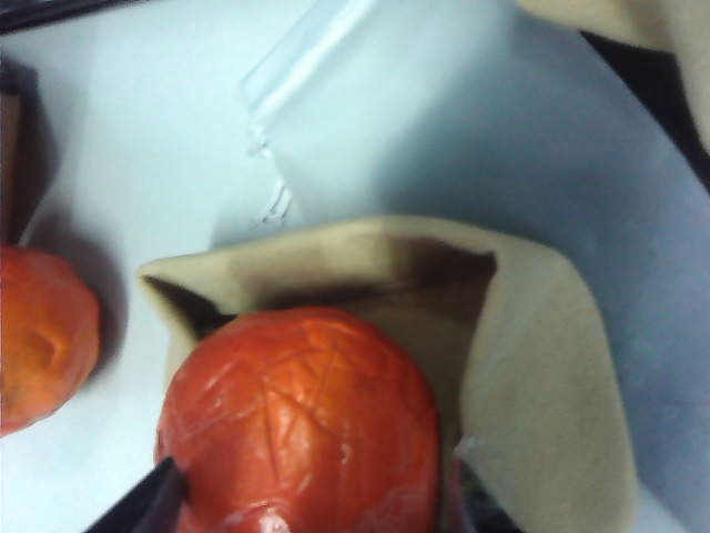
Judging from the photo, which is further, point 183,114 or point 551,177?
point 183,114

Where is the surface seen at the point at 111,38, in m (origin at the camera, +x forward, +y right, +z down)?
(0.242, -0.119, -0.108)

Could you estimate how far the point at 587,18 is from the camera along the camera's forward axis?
112 millimetres

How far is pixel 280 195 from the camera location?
196mm

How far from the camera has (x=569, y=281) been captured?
13.3 cm

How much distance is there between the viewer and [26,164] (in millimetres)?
265

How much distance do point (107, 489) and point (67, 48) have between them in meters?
0.215

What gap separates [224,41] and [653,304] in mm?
186

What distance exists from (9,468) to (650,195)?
0.313 m

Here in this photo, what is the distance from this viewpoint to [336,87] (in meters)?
0.187

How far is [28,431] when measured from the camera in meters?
0.254

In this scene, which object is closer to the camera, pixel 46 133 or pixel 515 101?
pixel 515 101

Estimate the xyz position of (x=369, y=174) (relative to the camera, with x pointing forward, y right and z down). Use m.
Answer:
(0.179, 0.003, -0.032)

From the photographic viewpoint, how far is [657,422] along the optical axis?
0.137m

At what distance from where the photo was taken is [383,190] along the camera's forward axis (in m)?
0.176

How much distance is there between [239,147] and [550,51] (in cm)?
12.0

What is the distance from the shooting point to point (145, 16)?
0.233 m

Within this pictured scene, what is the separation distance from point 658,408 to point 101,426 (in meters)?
0.223

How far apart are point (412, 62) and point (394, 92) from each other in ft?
0.037

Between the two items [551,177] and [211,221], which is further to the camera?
[211,221]

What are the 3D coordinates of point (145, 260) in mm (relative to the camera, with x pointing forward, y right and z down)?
(225, -96, -2)
